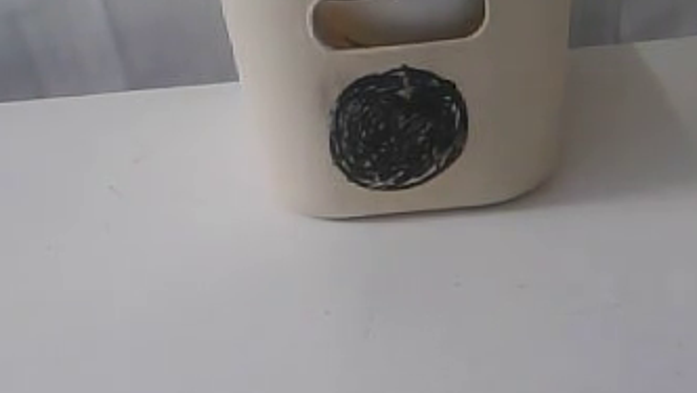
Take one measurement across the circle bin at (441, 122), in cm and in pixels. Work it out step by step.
Actual size ≈ 15.5 cm
Edges: (234, 44), (567, 44)
Size in the image = 567 - 234 = 333 px
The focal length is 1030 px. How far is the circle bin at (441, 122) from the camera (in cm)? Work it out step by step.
Depth = focal length × actual size / size in the image = 1030 × 15.5 / 333 = 47.9 cm
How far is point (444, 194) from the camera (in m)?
0.52
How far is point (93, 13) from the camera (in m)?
0.76
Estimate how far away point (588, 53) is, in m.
0.70
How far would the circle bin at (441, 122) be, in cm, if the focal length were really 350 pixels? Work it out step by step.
Depth = focal length × actual size / size in the image = 350 × 15.5 / 333 = 16.3 cm
